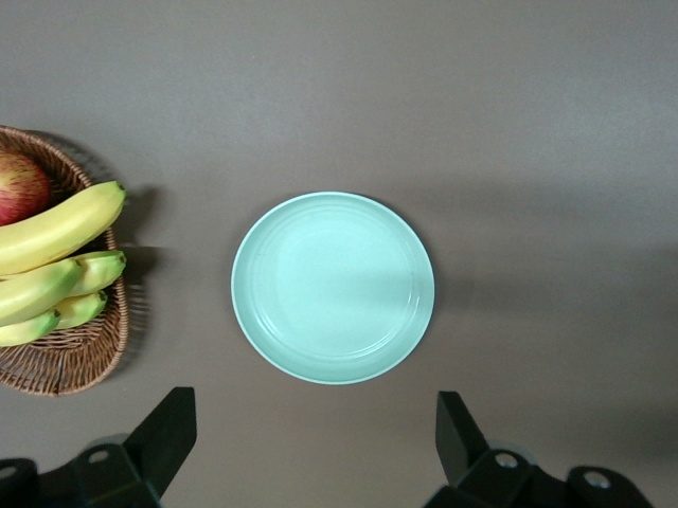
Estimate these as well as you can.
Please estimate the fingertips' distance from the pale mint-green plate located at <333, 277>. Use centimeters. Around 25.8 cm
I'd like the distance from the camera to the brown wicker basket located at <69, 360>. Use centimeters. Around 45.1 cm
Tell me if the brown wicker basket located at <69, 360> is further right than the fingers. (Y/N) N
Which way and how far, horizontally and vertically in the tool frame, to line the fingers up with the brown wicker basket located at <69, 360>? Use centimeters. Left: 29.3 cm / down: 7.6 cm
